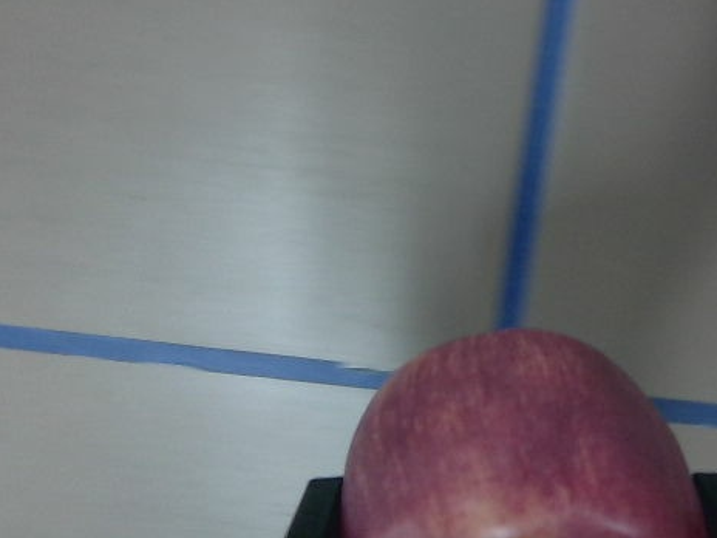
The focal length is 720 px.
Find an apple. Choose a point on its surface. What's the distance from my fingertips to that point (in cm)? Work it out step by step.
Where the fingertips would meet: pixel (515, 502), depth ~ 16.0 cm
Apple: pixel (515, 478), depth ~ 12.3 cm
Forward = object depth - fingertip depth = 12.3 - 16.0 = -3.7 cm
Right of the fingertips ~ -0.3 cm
Down from the fingertips ~ -1.8 cm
Straight-line distance = sqrt(forward**2 + right**2 + down**2) = sqrt((-3.7)**2 + (-0.3)**2 + (-1.8)**2) = 4.1 cm
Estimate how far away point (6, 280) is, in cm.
28.4
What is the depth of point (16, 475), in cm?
30.2
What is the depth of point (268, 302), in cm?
28.0
